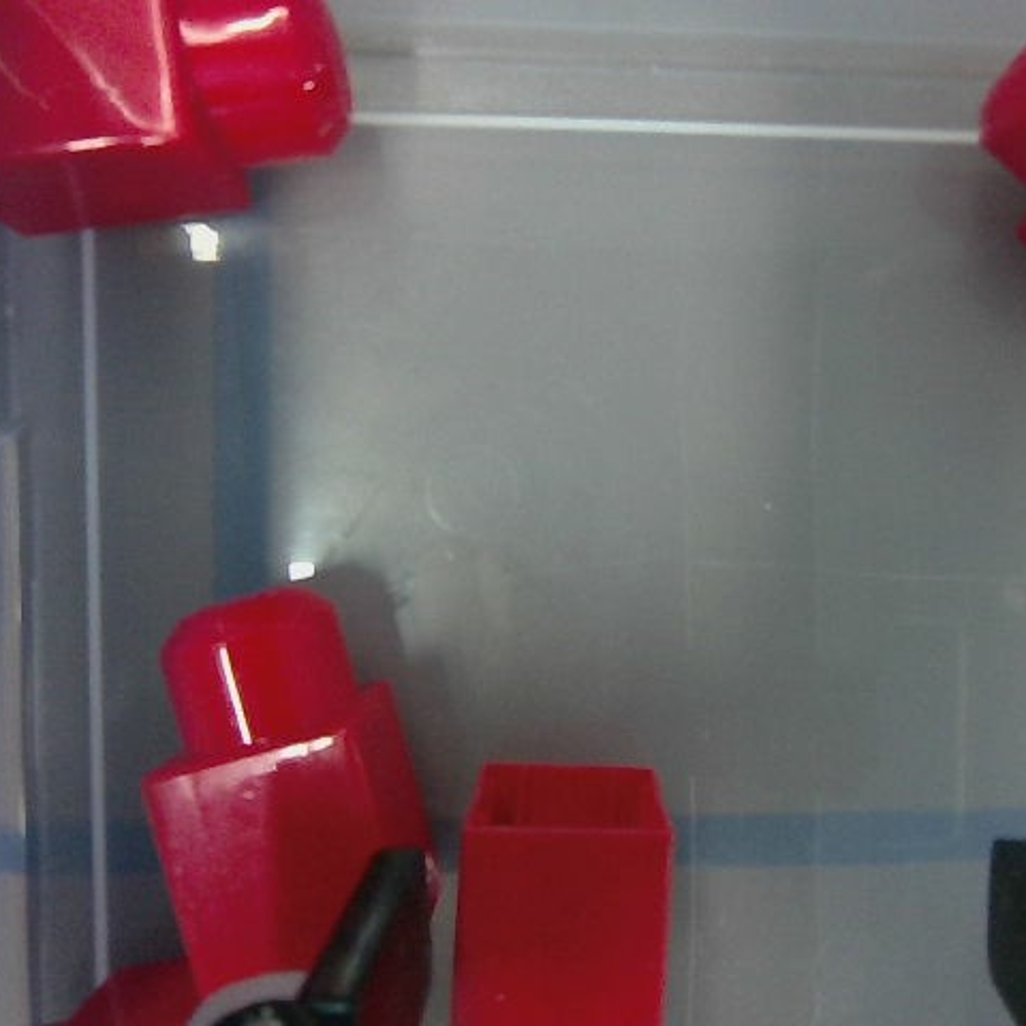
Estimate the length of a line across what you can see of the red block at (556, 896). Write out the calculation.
True span ≈ 3.0 cm
Edge pixels: (458, 894), (668, 900)
Span in pixels = √((668 - 458)² + (900 - 894)²) = 210 px
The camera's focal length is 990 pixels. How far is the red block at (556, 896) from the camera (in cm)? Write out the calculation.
Depth = focal length × true span / span in pixels = 990 × 3.0 / 210 = 14.1 cm
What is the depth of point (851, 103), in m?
0.18
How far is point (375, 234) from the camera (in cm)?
17.7
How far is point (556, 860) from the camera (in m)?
0.14
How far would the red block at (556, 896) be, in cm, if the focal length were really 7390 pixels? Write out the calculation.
Depth = focal length × true span / span in pixels = 7390 × 3.0 / 210 = 105.6 cm
